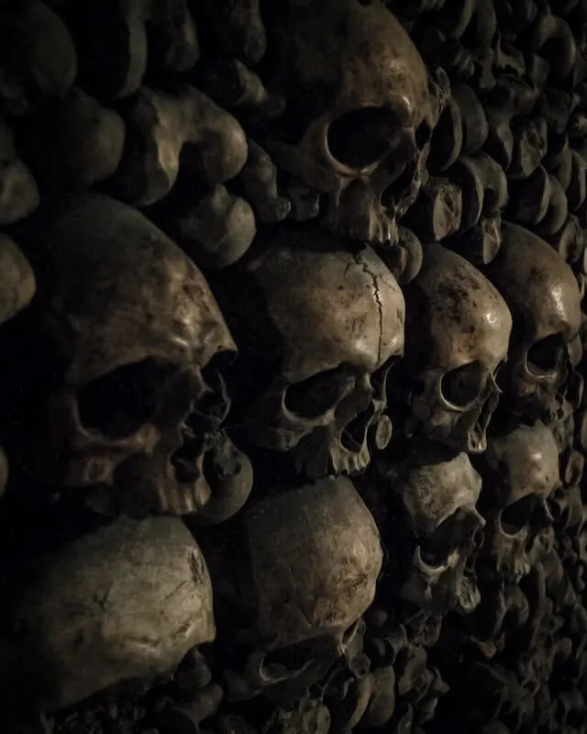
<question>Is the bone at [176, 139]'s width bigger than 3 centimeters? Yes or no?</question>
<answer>yes</answer>
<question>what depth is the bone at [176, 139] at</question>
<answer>approximately 72.5 centimeters</answer>
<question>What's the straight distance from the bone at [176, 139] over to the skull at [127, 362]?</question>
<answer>approximately 11.8 centimeters</answer>
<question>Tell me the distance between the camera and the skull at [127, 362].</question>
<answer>approximately 69.4 centimeters</answer>
